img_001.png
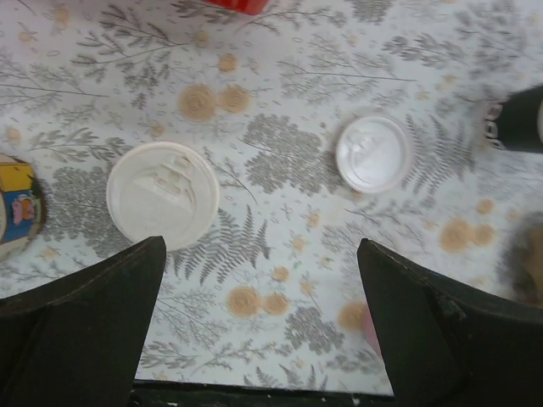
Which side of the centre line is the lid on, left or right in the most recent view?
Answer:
Left
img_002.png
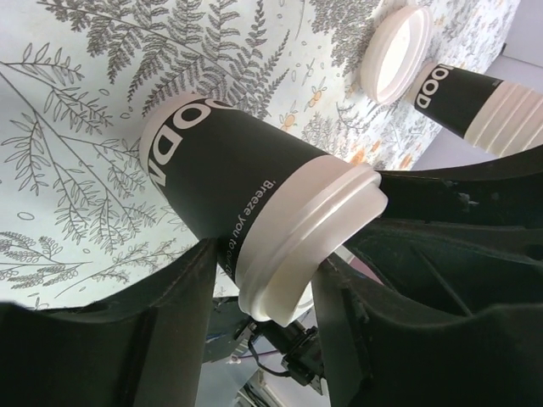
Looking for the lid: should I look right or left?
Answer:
Right
